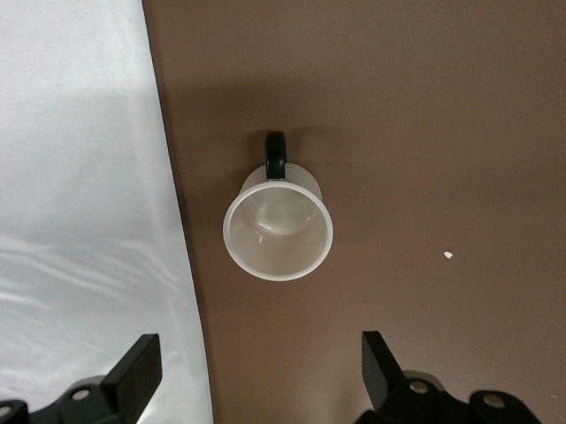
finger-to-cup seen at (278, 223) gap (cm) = 23.0
